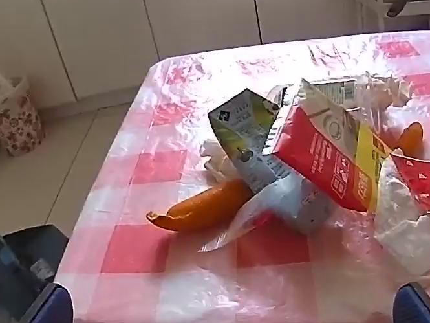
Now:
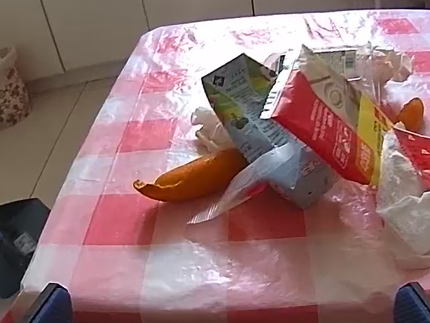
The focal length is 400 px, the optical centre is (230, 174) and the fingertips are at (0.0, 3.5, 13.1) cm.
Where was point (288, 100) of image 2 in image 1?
[287, 136]
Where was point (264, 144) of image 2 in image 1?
[268, 175]
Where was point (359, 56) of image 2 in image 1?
[358, 86]
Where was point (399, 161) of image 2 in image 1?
[396, 187]
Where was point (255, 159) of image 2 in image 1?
[259, 190]
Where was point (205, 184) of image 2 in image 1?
[214, 215]
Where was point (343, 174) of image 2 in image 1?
[341, 203]
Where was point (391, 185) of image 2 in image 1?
[388, 211]
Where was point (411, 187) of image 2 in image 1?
[408, 212]
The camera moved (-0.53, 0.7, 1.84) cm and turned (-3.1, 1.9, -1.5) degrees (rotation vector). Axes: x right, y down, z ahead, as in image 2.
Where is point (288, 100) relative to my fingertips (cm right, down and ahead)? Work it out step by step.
In image 1: (287, 136)
Lens distortion: small
With the camera's turn undone = (287, 136) rotated by (3.1, -1.9, 1.5) degrees = (275, 116)
Parallax in y = 116 - 100 = 16 px
Pixels from centre = 116 - 174 = -58 px
Depth = (focal length · move down - pixels from centre · move ahead) / parallax = (400 · 0.7 - (-58) · 1.84) / 16 = (280 - (-106.72)) / 16 = 386.72 / 16 = 24.2 cm
Right of the camera = (x - centre x) · depth / focal length = (288 - 230) · 24.2 / 400 = 3.5 cm
Down from the camera = (y - centre y) · depth / focal length = (100 - 174) · 24.2 / 400 = -4.5 cm
Offset = (right, down, depth) - fingertips = (3.5, -4.5, 24.2) - (0.0, 3.5, 13.1) = (3.5, -8.0, 11.1) cm
Between the fingers? no
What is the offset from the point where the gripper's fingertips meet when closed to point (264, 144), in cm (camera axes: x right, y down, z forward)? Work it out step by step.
In image 1: (268, 175)
Lens distortion: too large to triangulate
Depth ≈ 28.4 cm
Right of the camera = (x - centre x) · depth / focal length = (264 - 230) · 28.4 / 400 = 2.4 cm
Down from the camera = (y - centre y) · depth / focal length = (144 - 174) · 28.4 / 400 = -2.1 cm
Offset = (right, down, depth) - fingertips = (2.4, -2.1, 28.4) - (0.0, 3.5, 13.1) = (2.4, -5.6, 15.3) cm
Between the fingers? no
